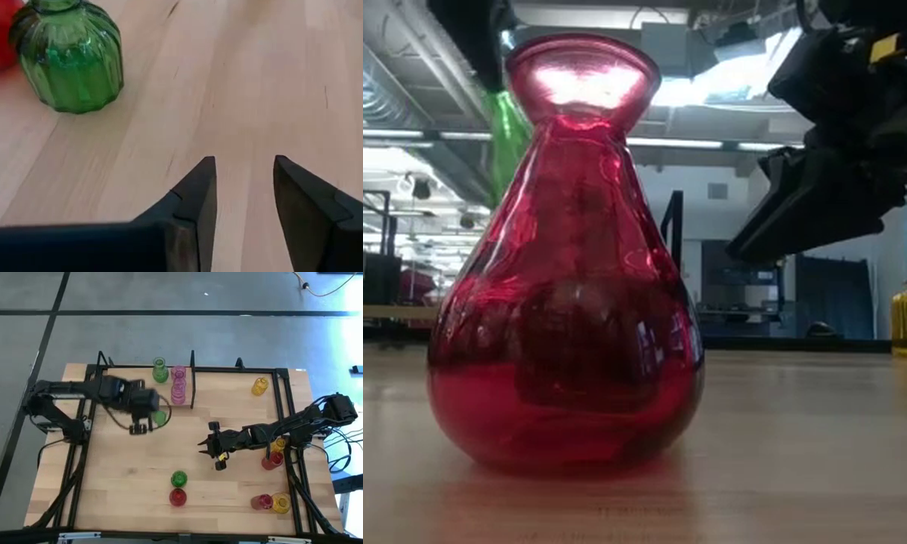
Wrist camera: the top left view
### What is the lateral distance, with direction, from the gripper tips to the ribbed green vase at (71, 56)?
left by 3.8in

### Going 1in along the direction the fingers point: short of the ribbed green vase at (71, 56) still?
yes

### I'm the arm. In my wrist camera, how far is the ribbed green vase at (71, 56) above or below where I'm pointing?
up by 1.5in

